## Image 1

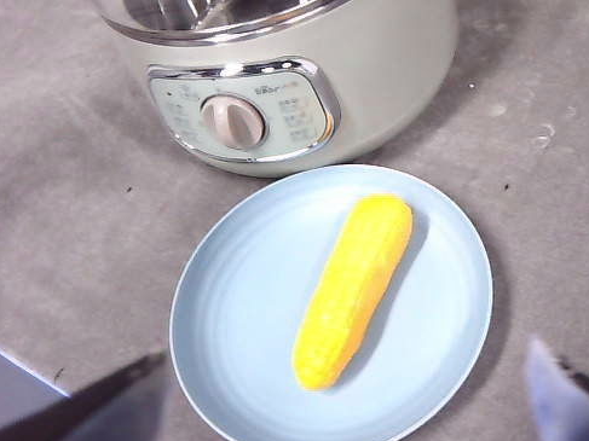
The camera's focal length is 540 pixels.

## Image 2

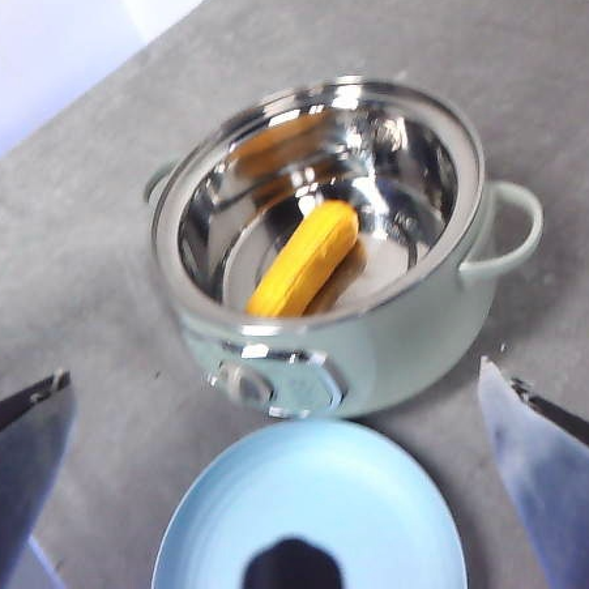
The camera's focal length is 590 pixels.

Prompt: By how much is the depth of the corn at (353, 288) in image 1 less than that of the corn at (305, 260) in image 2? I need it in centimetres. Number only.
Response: 12.8

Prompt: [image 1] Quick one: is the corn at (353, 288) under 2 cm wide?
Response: no

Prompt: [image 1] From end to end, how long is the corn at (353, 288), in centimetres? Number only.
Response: 13.2

